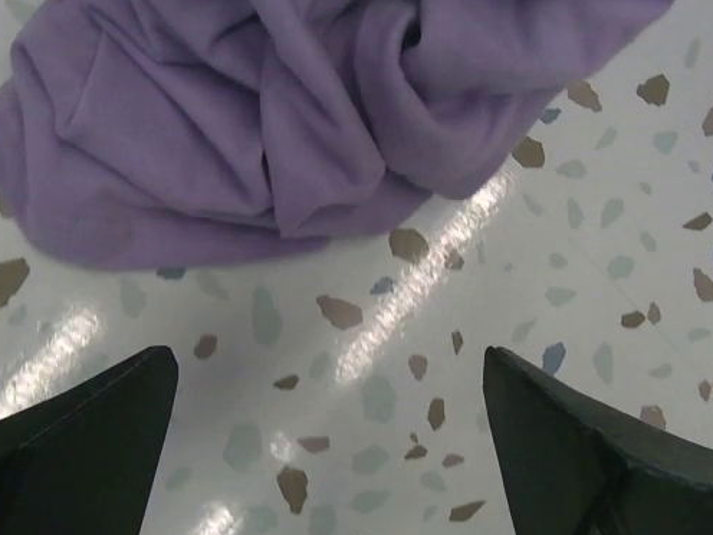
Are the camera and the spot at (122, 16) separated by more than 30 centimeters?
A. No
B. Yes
A
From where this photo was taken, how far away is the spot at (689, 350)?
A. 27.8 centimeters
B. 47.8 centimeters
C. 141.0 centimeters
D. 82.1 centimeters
A
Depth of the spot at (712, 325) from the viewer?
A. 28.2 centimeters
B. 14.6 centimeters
A
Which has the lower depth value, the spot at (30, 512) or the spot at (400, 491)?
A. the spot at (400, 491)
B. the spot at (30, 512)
B
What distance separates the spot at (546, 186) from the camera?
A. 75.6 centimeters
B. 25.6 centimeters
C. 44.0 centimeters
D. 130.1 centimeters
B
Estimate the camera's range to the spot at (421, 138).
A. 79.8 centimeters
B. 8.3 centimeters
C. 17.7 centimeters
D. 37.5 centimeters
C
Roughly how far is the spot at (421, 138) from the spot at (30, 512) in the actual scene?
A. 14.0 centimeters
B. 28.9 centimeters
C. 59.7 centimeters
A
